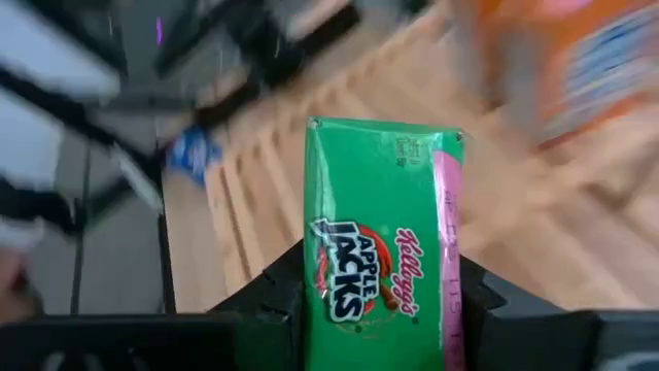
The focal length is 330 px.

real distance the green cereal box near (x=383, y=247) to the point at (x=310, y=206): 17 millimeters
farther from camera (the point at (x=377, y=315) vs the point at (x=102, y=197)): The point at (x=102, y=197)
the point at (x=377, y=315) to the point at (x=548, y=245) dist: 208 millimeters
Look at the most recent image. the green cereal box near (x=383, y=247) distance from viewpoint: 67 millimeters
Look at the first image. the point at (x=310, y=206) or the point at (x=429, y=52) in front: The point at (x=310, y=206)
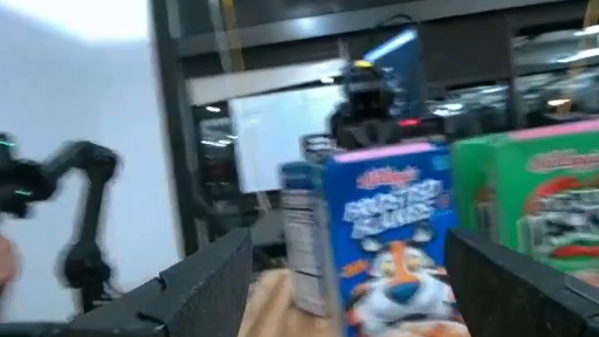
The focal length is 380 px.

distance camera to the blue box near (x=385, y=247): 199 millimeters
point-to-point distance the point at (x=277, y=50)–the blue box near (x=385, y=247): 3541 millimeters
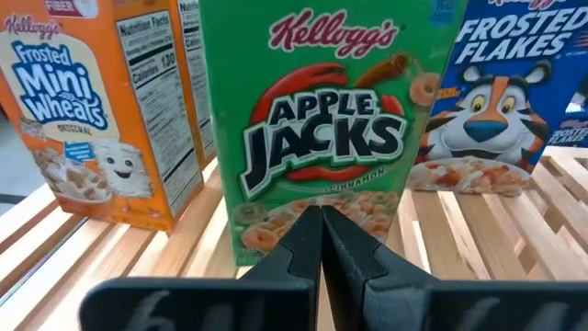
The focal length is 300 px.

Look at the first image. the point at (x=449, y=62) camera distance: 326 millimeters
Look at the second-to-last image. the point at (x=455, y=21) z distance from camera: 3275 millimeters
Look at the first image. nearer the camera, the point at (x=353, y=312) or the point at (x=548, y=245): The point at (x=353, y=312)
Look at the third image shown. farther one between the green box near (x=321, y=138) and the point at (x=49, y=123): The point at (x=49, y=123)
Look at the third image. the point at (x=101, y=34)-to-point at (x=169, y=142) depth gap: 42 millimeters
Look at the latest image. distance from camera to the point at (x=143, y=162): 138 millimeters
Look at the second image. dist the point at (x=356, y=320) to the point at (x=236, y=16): 3760 millimeters
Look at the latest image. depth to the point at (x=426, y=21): 83 millimeters
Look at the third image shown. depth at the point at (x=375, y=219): 126 millimeters
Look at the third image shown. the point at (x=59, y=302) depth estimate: 130 millimeters
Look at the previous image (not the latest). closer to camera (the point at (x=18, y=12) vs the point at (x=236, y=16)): The point at (x=18, y=12)
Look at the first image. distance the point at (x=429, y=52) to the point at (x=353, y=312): 336 millimeters
